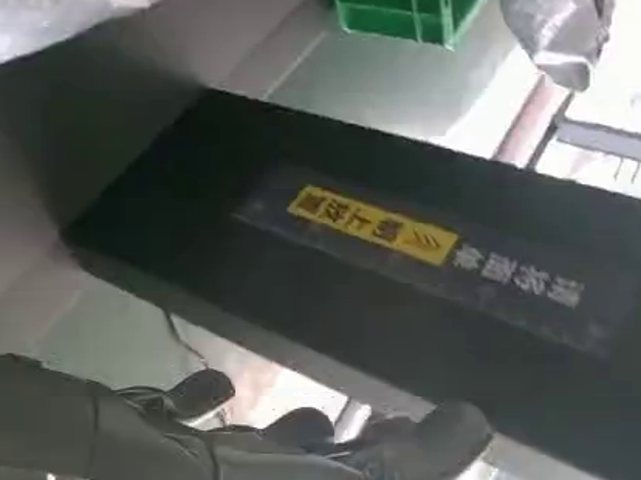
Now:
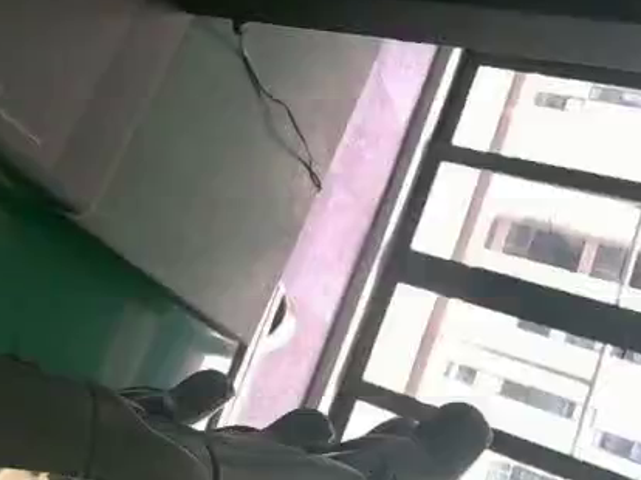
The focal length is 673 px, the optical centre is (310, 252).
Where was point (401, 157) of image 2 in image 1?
hidden
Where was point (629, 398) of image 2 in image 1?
out of view
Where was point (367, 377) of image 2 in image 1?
out of view
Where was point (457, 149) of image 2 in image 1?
hidden
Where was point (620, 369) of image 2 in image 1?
out of view
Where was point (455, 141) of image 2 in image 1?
hidden
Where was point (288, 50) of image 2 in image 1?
hidden
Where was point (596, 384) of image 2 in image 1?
out of view
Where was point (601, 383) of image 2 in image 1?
out of view
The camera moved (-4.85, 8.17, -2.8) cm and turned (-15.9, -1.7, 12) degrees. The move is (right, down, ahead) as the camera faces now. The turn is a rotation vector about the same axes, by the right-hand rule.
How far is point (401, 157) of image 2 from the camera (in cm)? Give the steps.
In image 1: hidden, so can't triangulate
Estimated depth: about 274.5 cm
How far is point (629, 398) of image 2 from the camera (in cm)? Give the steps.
In image 1: out of view, so can't triangulate
Estimated depth: about 250.7 cm
